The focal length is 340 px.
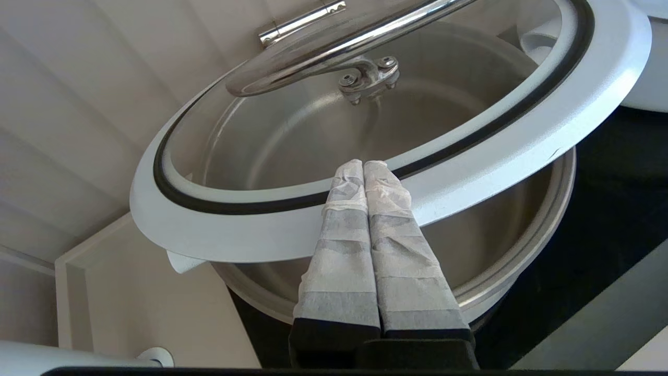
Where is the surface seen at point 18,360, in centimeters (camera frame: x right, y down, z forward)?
(-21.4, 11.3, 22.6)

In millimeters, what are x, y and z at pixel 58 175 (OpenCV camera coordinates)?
(-306, -20, 368)

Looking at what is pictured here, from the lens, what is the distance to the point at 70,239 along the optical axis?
17.06 inches

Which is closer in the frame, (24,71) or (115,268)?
(24,71)

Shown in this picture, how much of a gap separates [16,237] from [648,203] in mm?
673

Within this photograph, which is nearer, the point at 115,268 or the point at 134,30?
the point at 134,30

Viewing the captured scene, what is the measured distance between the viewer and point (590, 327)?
0.277m

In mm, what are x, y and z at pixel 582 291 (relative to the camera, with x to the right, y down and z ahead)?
(215, 85, 291)

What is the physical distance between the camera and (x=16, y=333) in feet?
1.188

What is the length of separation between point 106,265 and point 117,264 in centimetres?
1.7

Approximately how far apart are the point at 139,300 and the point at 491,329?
1.261 feet

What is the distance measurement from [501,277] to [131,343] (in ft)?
1.275

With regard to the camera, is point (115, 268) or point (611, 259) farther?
point (115, 268)

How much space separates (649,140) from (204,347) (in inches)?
19.67

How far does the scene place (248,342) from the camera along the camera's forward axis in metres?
0.342

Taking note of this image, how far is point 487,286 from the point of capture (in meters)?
0.200

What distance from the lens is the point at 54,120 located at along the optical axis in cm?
33.0

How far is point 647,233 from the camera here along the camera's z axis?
0.984 feet

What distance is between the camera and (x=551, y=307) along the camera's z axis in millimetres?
291

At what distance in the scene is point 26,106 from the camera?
1.020 ft

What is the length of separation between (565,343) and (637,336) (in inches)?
2.08
